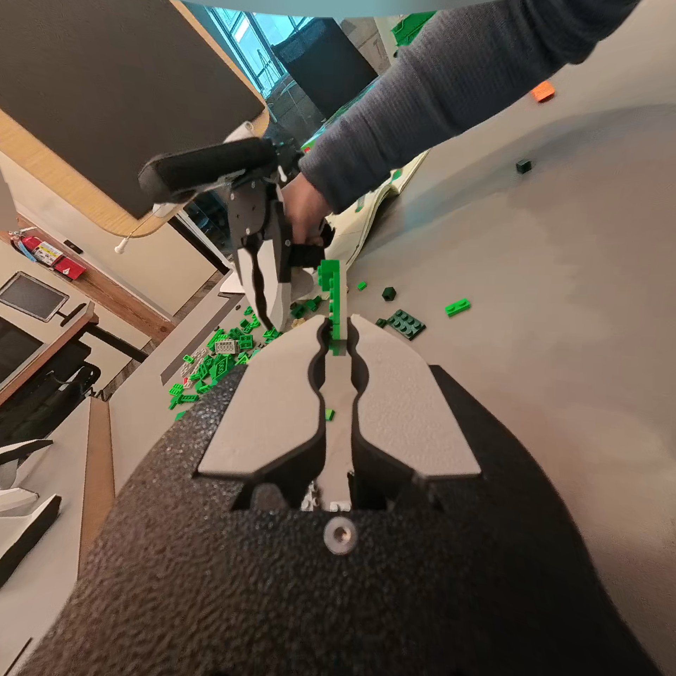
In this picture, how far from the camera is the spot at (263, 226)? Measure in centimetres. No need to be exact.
It's about 27 centimetres away.
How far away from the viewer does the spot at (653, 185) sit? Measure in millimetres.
Close to 177 millimetres.
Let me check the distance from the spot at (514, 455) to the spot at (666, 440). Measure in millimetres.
~91 millimetres
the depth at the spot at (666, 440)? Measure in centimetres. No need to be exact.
Roughly 11 centimetres from the viewpoint.
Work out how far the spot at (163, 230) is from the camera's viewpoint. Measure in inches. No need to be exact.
Its depth is about 131 inches.
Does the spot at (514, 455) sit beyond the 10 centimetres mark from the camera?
no
